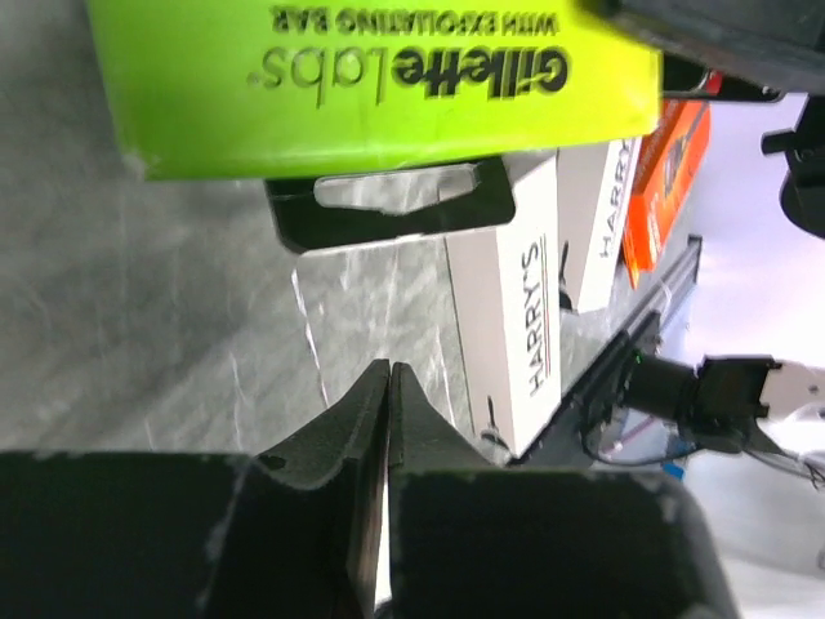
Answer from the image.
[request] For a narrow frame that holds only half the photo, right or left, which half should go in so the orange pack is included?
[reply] right
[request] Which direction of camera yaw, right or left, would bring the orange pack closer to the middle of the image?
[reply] right
